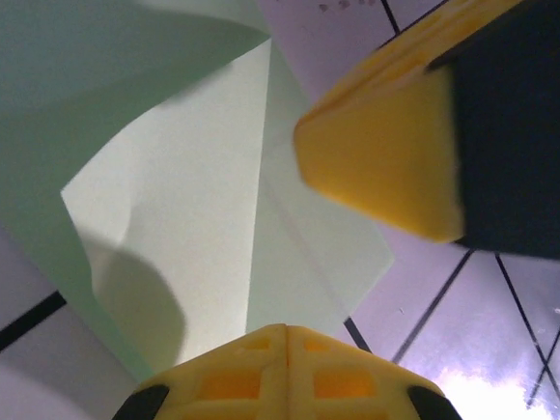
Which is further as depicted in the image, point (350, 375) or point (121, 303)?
point (121, 303)

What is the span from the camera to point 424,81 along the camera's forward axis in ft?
0.204

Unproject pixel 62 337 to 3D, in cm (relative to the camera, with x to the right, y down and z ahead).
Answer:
(-5.2, 3.1, 9.1)

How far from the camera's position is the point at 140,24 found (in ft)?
0.347

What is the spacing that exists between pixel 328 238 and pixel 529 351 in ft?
0.536

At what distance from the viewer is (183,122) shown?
111 mm

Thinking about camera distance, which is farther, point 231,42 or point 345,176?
point 231,42

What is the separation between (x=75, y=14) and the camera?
97mm

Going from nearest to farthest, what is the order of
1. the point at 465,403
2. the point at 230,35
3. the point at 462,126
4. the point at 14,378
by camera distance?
the point at 462,126
the point at 14,378
the point at 230,35
the point at 465,403

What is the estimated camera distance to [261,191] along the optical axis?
0.409 ft

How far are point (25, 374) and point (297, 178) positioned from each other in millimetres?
93

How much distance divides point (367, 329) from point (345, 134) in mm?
95

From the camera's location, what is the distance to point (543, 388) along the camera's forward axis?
0.223 meters

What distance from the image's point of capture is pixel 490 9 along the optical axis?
0.069m

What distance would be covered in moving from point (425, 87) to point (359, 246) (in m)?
0.092

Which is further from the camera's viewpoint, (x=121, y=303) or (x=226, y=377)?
(x=121, y=303)

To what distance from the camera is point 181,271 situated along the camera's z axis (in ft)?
0.355

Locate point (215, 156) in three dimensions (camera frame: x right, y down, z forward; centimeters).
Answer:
(-2.0, -1.6, 11.7)

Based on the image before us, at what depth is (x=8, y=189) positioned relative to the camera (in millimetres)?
87

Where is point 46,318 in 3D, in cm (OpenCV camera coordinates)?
(-5.5, 2.6, 9.0)

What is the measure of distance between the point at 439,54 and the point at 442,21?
0.071ft

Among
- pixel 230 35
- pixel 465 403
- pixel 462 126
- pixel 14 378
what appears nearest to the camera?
pixel 462 126

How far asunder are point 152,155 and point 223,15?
52 millimetres
